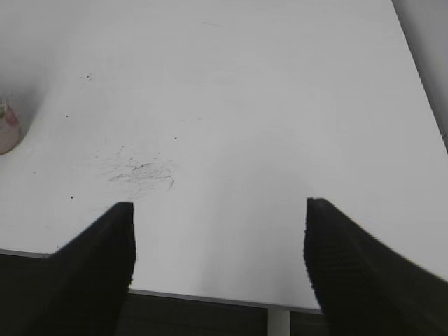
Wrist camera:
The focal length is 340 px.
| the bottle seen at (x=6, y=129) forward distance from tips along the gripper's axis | 0.28 m |
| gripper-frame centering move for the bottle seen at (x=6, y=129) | left by 0.24 m, then down by 0.07 m |
